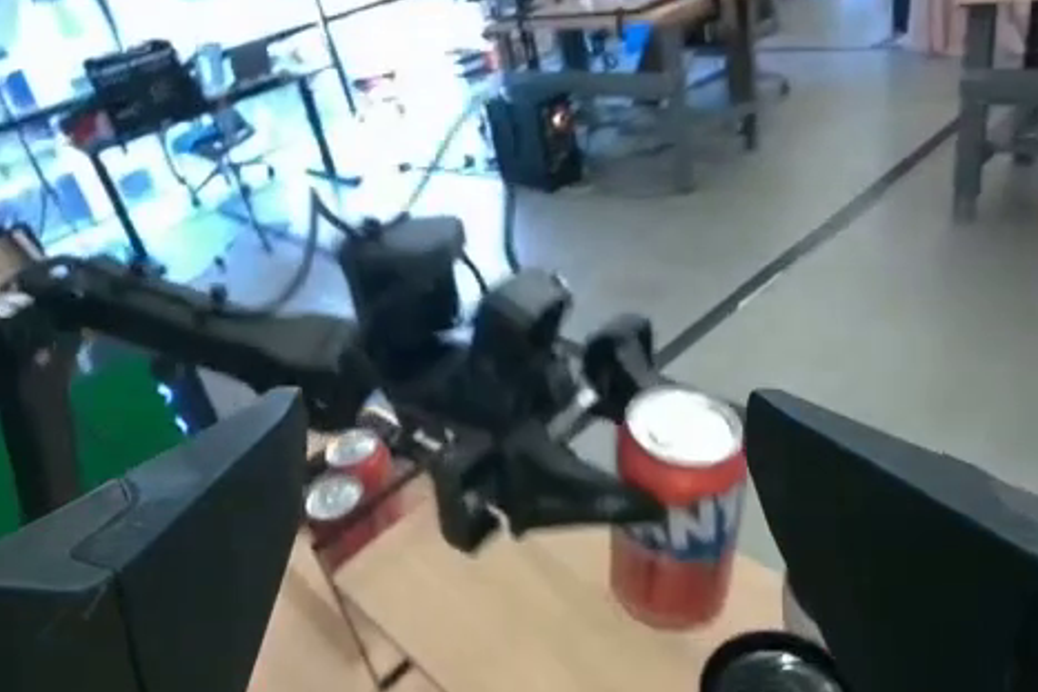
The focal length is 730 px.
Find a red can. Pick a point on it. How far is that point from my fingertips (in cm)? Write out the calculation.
Where the fingertips would meet: at (546, 428), depth ≈ 10.9 cm
Red can: at (681, 432), depth ≈ 35.3 cm
Forward = object depth - fingertip depth = 35.3 - 10.9 = 24.4 cm
Right of the fingertips ≈ 8.9 cm
Down from the fingertips ≈ 4.4 cm
Straight-line distance = √(forward² + right² + down²) = √(24.4² + 8.9² + 4.4²) = 26.3 cm
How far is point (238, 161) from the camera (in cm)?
462.9
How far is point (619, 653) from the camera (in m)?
0.45
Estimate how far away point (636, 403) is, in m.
0.37
